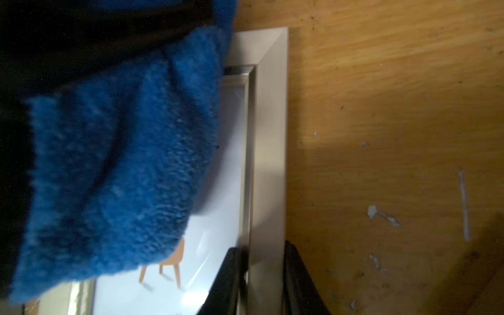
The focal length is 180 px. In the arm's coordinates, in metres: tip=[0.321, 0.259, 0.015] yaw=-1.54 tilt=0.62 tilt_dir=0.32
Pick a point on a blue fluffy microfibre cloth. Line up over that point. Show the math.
Blue fluffy microfibre cloth: pixel (125, 130)
Where the gripper would land: (252, 257)
Error right in the image ~ -0.039 m
Error up in the image ~ 0.054 m
Image right, in the arm's axes = (cos(yaw), sin(yaw)) = (cos(-1.54), sin(-1.54)) = (0.031, -1.000)
Image up, in the arm's axes = (-sin(yaw), cos(yaw)) = (1.000, 0.031)
Move = error right * image right + error up * image up = -0.039 * (0.031, -1.000) + 0.054 * (1.000, 0.031) = (0.053, 0.041) m
New position = tip + move = (0.321, 0.259) + (0.053, 0.041) = (0.374, 0.300) m
Distance to move = sqrt(0.053**2 + 0.041**2) = 0.067 m
Lined up before the move (within 0.02 m)? 0.067 >= 0.02, so no
